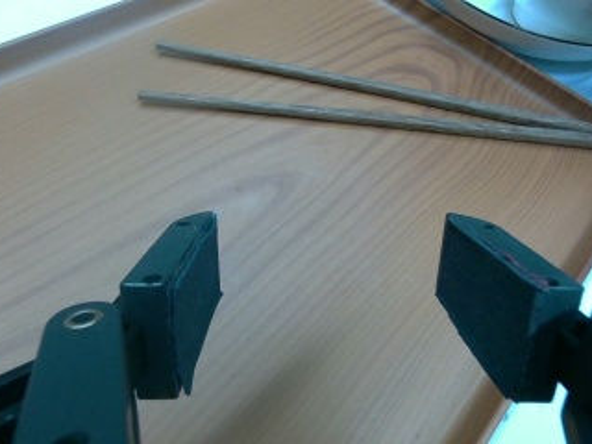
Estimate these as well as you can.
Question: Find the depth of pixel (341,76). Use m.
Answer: About 0.226 m.

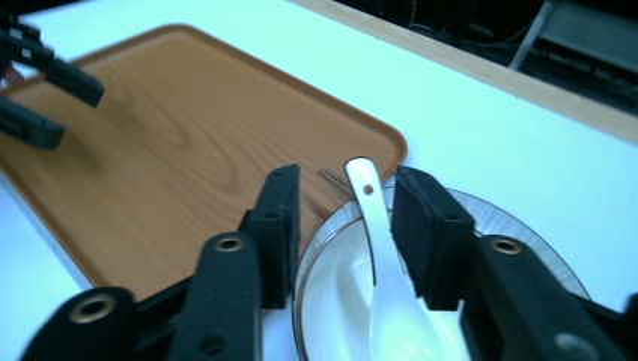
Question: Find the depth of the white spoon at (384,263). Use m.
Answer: About 0.175 m.

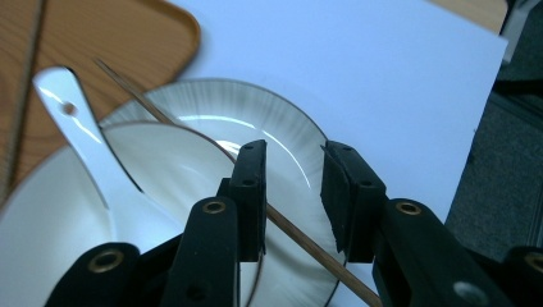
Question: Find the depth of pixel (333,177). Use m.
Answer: About 0.092 m.

